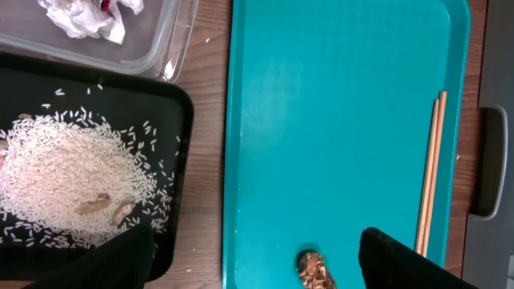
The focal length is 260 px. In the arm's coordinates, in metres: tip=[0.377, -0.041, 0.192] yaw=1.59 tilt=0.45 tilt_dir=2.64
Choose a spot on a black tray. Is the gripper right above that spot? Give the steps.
Black tray: pixel (134, 100)
Going straight down, the gripper lands at: (214, 164)
Offset right in the image ≈ -0.080 m
Offset up in the image ≈ 0.067 m
Image right, in the arm's axes = (cos(yaw), sin(yaw)) = (cos(1.59), sin(1.59)) = (-0.019, 1.000)
Image up, in the arm's axes = (-sin(yaw), cos(yaw)) = (-1.000, -0.019)
Move = offset right · image right + offset up · image up = -0.080 · (-0.019, 1.000) + 0.067 · (-1.000, -0.019) = (-0.065, -0.081) m
Target = tip + move = (0.377, -0.041) + (-0.065, -0.081) = (0.312, -0.122) m
Length of the move = √((-0.065)² + (-0.081)²) = 0.104 m
Lined up (within 0.02 m)? 0.104 ≥ 0.02, so no
